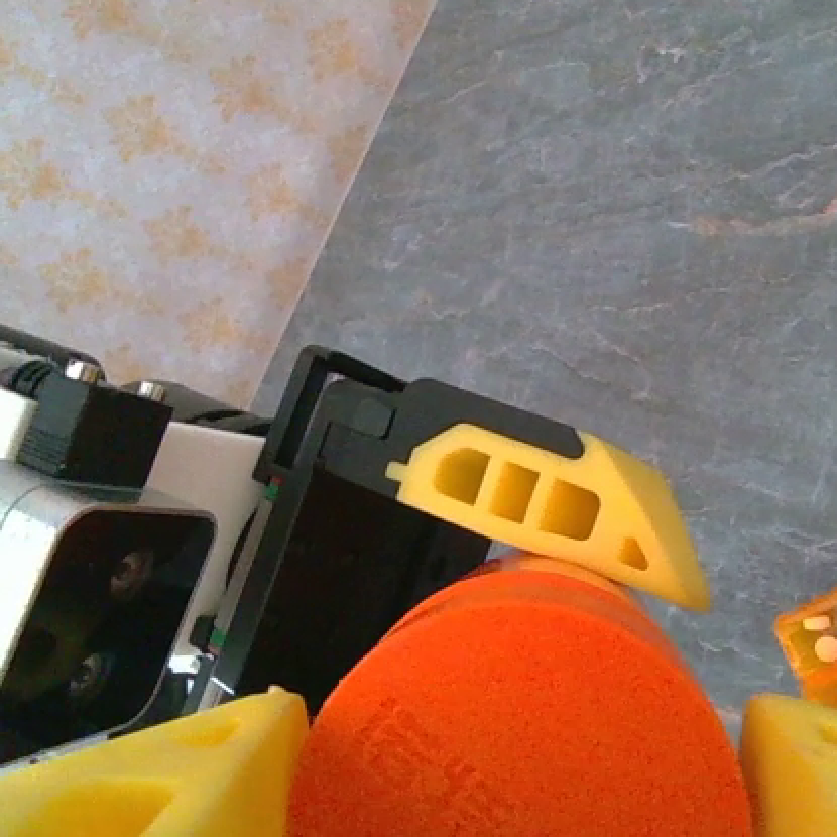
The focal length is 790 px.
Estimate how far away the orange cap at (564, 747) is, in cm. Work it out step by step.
True size: about 4.5 cm
Edges: (305, 747), (731, 747)
Size in the image = 731 - 305 = 426 px
Depth = focal length * true size / size in the image = 790 * 4.5 / 426 = 8.3 cm
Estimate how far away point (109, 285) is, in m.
0.698
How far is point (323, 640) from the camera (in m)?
0.182
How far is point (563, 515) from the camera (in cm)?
15.4
